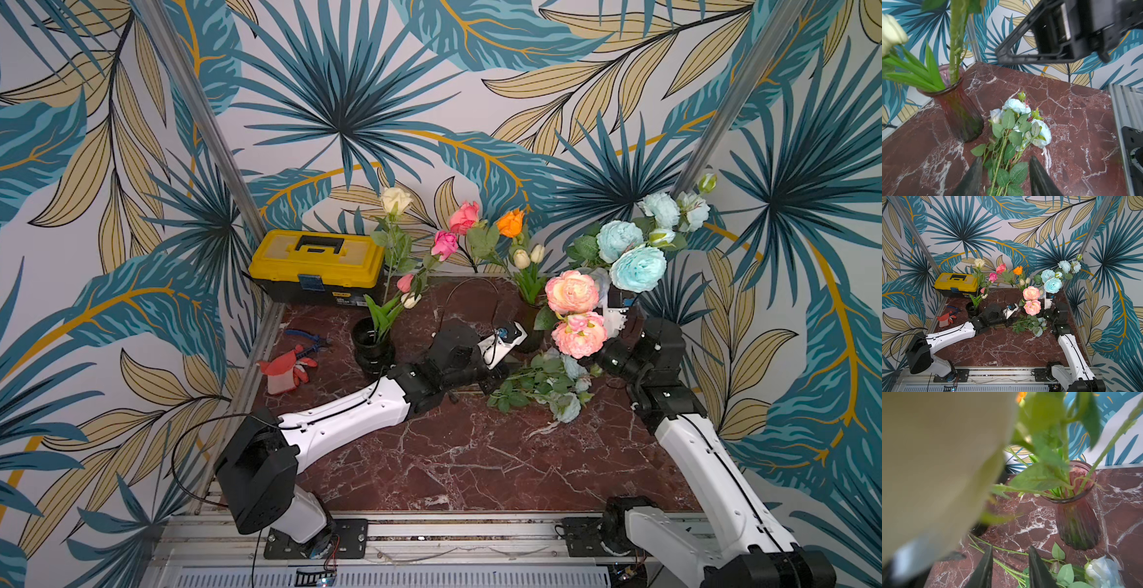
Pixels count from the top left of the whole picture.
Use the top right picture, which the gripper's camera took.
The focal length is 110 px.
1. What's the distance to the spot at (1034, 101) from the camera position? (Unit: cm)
46.9 cm.
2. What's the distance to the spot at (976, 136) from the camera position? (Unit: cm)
34.7 cm.
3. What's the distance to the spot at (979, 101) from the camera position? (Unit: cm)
47.5 cm.
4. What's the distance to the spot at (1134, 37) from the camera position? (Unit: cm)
39.9 cm.
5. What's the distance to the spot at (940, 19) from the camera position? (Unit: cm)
47.4 cm.
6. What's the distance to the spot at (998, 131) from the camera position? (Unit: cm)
29.2 cm.
